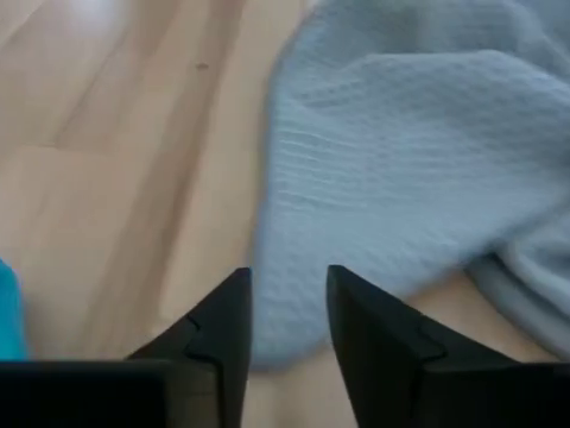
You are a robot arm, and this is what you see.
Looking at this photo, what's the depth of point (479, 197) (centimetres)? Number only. 18
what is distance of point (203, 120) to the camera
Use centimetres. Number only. 21
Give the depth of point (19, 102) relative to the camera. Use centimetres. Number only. 20
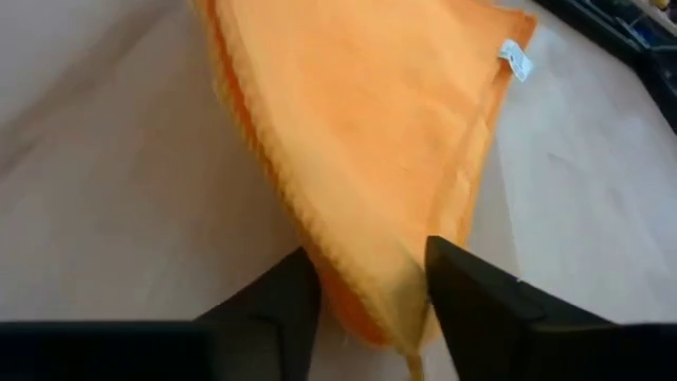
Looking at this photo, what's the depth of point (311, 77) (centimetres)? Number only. 15
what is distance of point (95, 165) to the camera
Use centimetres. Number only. 10
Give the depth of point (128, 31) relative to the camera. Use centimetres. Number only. 13
